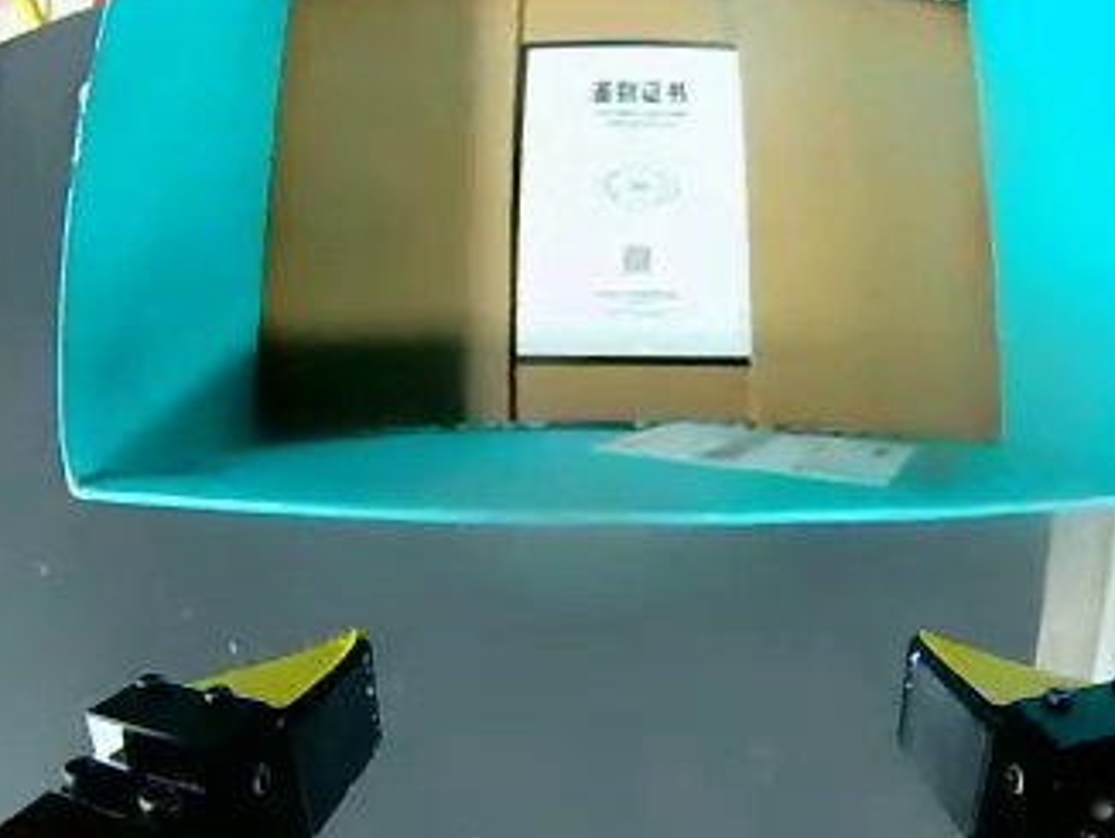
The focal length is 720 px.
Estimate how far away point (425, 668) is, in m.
0.35
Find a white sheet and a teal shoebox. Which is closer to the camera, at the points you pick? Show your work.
White sheet: at (627, 200), depth ≈ 34.5 cm
Teal shoebox: at (165, 135), depth ≈ 24.1 cm
Comparison: 24.1 < 34.5
Closer to the camera: teal shoebox
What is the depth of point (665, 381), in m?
0.35
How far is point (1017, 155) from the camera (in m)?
0.31
